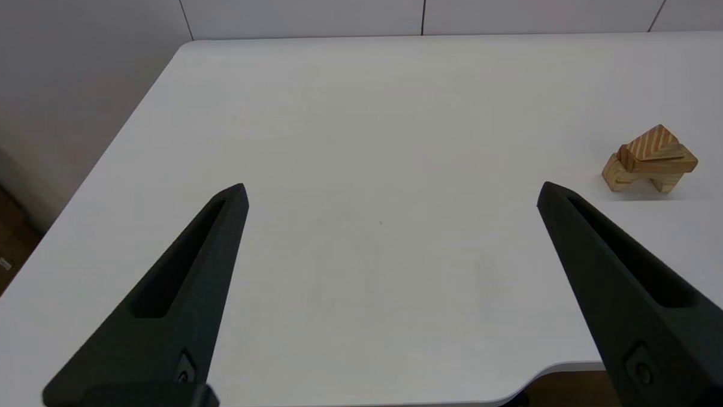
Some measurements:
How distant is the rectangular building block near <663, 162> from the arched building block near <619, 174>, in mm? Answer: 38
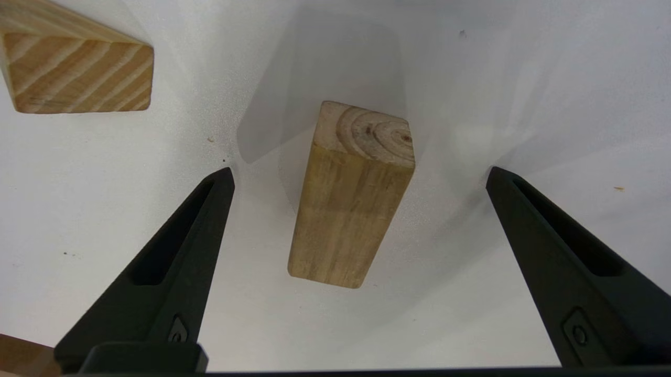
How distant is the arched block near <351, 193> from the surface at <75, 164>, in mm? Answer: 125
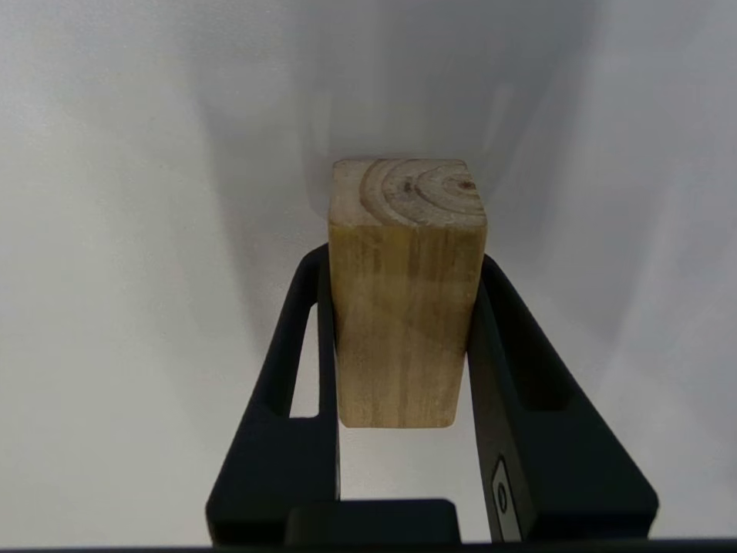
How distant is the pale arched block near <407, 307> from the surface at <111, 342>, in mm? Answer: 103
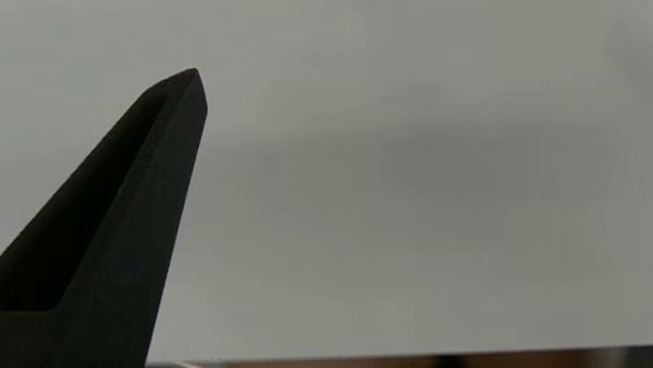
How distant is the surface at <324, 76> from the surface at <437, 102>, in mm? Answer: 44
